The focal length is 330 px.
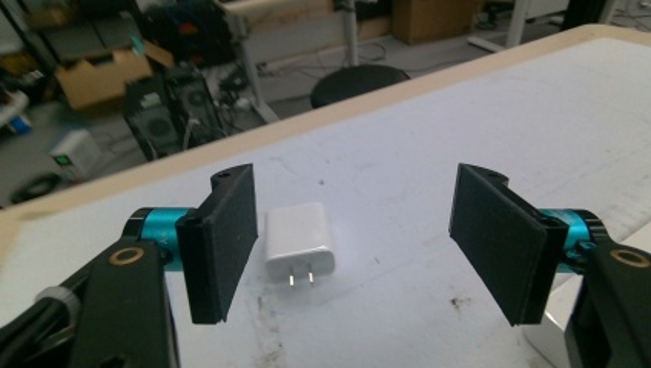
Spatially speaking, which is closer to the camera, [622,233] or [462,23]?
[622,233]

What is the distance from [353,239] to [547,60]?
413mm

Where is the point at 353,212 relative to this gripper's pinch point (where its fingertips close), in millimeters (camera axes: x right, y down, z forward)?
(14, 16, 167)

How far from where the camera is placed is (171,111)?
4.491ft

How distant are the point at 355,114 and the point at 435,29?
2.407 metres

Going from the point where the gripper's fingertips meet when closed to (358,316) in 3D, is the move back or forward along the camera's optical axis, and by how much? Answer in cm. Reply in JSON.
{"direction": "forward", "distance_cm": 9.8}

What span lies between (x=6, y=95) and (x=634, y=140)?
3.044m

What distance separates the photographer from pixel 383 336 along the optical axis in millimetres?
199

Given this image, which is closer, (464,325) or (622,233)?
(464,325)

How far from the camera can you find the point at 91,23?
93.30 inches

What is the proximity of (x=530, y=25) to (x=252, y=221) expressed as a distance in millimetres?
2852

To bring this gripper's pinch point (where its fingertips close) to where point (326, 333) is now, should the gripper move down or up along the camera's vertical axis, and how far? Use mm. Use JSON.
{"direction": "down", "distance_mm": 85}

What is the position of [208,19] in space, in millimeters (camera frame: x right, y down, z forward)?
(-826, -1157, 2323)

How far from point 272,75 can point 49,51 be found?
163.3cm

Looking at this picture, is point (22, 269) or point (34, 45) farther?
point (34, 45)

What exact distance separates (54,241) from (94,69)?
6.830 feet

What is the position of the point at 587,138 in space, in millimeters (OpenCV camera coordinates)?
(254, -44, 321)

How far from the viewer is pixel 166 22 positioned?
7.550 ft

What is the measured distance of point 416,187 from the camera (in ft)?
0.968

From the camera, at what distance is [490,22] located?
2.629 meters

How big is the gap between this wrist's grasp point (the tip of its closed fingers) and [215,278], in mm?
54

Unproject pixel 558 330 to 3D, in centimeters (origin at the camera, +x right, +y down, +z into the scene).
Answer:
(11.6, 7.3, 16.4)

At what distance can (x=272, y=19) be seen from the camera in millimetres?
2034

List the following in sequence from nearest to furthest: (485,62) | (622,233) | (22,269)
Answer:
1. (622,233)
2. (22,269)
3. (485,62)

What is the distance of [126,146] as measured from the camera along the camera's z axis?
1.768m

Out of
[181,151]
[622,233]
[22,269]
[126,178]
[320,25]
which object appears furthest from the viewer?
[320,25]

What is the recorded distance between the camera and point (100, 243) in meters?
0.287
